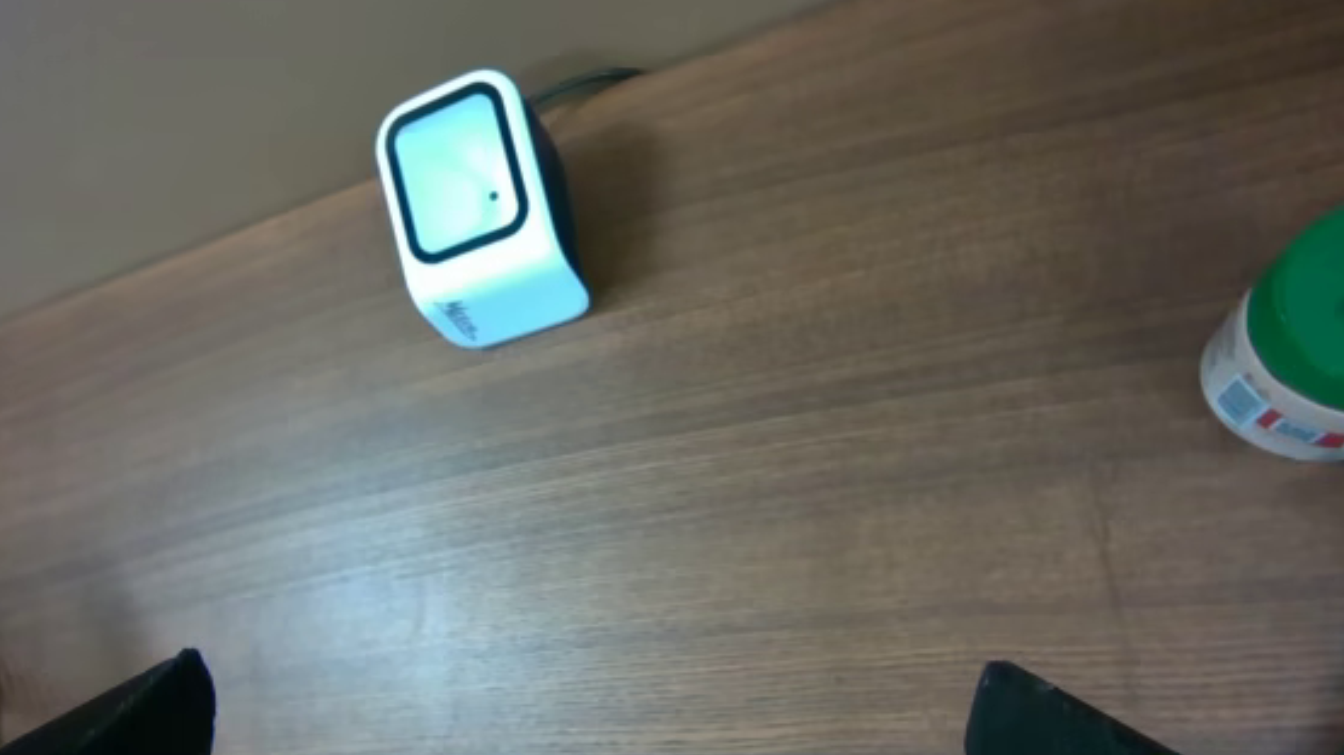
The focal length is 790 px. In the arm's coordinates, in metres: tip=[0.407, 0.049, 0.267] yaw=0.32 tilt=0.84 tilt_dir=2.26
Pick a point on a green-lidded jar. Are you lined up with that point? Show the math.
Green-lidded jar: pixel (1289, 352)
Spot straight below the gripper: (830, 694)
Error right in the image ~ 0.158 m
Error up in the image ~ 0.104 m
Image right, in the arm's axes = (cos(yaw), sin(yaw)) = (cos(0.32), sin(0.32)) = (0.949, 0.315)
Image up, in the arm's axes = (-sin(yaw), cos(yaw)) = (-0.315, 0.949)
Move = error right * image right + error up * image up = 0.158 * (0.949, 0.315) + 0.104 * (-0.315, 0.949) = (0.117, 0.148) m
Goal = tip + move = (0.407, 0.049) + (0.117, 0.148) = (0.524, 0.197) m
Length of the move = sqrt(0.117**2 + 0.148**2) = 0.189 m
Lined up (within 0.02 m)? 0.189 >= 0.02, so no
